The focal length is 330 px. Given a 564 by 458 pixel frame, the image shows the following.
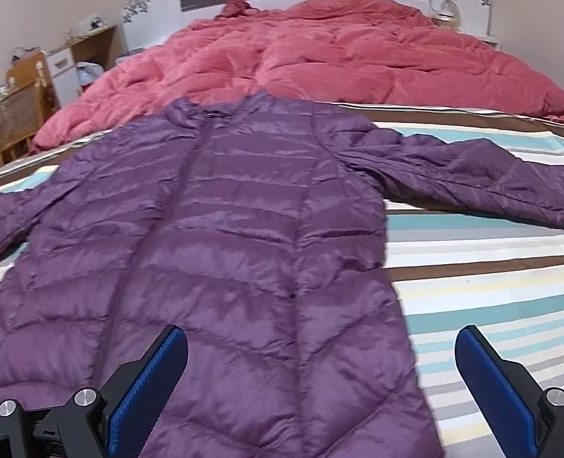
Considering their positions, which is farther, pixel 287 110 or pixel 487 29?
pixel 487 29

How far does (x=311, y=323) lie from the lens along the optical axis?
0.207 m

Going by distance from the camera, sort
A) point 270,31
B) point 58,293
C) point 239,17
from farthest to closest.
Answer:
point 239,17 → point 270,31 → point 58,293

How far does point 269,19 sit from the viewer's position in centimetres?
162.0

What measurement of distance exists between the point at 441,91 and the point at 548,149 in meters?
0.359

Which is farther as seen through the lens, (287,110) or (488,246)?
(287,110)

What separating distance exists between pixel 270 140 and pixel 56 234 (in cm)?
29.7

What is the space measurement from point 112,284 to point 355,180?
25.2cm

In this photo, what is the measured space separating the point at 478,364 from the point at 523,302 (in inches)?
8.13

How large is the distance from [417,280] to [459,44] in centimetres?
115.2

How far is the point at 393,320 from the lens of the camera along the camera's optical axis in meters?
0.195

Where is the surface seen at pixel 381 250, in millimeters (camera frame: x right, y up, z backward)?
(84, -18, -269)

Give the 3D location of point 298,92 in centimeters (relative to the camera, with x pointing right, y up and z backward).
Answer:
(3.0, 29.4, -65.9)

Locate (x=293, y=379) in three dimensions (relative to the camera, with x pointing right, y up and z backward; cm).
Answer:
(0.5, -9.0, -18.1)

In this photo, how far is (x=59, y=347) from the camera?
20.0 centimetres

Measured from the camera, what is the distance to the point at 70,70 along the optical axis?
1.727 meters

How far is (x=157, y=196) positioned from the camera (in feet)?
1.129

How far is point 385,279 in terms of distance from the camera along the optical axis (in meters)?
0.229

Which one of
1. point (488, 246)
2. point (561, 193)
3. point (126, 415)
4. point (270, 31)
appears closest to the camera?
point (126, 415)

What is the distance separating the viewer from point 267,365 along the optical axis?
18.7cm

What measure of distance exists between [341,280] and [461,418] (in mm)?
134

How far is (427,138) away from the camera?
1.303 feet

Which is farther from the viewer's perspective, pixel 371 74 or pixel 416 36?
pixel 416 36
